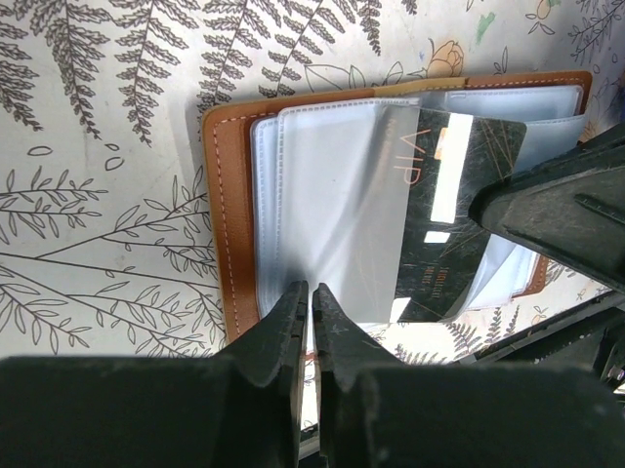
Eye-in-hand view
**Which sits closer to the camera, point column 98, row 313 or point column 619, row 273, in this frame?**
Of point column 98, row 313 and point column 619, row 273, the shallower in depth is point column 98, row 313.

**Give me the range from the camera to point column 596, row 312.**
From where the picture was taken, point column 596, row 312 is about 32 centimetres away.

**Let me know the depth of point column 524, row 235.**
Point column 524, row 235 is at a depth of 15 centimetres.

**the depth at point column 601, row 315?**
The z-distance from the camera to point column 601, row 315 is 32 centimetres.

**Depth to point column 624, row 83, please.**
The estimated depth of point column 624, row 83 from the camera is 23 centimetres.

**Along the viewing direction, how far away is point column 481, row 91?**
Point column 481, row 91 sits 15 centimetres from the camera.

